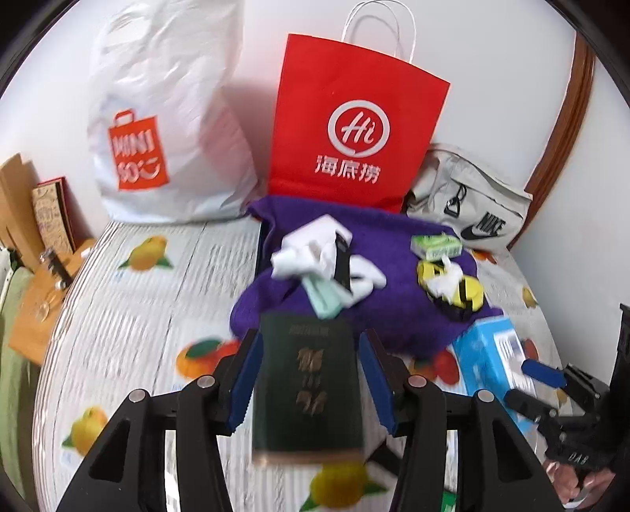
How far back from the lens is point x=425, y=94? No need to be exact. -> 9 in
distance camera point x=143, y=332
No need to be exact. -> 8 in
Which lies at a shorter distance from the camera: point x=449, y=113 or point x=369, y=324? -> point x=369, y=324
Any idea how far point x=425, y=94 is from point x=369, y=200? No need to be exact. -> 8 in
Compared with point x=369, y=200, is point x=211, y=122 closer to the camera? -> yes
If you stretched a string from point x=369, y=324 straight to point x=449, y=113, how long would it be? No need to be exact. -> 18 in
